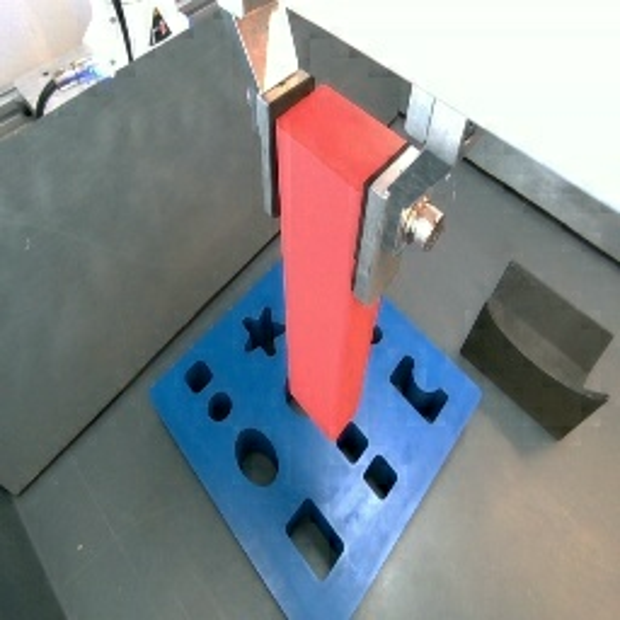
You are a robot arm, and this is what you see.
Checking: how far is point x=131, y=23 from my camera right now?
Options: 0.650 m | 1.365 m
0.650 m
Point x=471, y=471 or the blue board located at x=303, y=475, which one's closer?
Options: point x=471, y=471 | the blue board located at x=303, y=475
the blue board located at x=303, y=475
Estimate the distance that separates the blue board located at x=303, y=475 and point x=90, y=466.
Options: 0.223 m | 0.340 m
0.223 m
